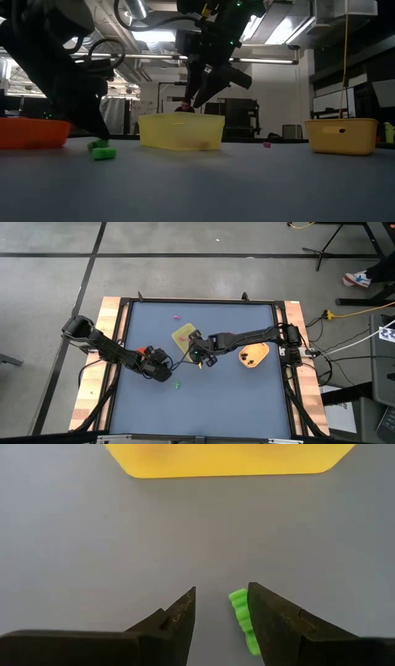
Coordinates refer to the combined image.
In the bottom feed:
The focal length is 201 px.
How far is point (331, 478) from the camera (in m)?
0.152
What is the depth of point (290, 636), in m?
0.063
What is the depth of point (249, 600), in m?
0.102
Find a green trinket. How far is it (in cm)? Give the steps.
Position in the image: (242, 618)
Opposite edges: (237, 590), (250, 653)
Span in the image = sqrt((250 - 237)^2 + (653 - 590)^2) = 64 px
Real span ≈ 3.6 cm
Depth = focal length * real span / span in the image = 201 * 3.6 / 64 = 11.3 cm
